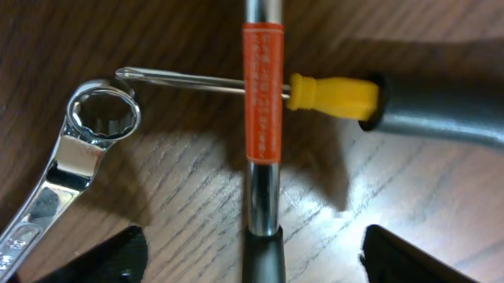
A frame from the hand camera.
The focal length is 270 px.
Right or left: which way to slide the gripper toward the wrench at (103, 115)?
left
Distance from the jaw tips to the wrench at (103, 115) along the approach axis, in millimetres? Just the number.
6
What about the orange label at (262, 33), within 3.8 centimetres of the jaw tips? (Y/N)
N
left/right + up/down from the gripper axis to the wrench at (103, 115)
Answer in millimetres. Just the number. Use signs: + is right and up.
(-44, 47)
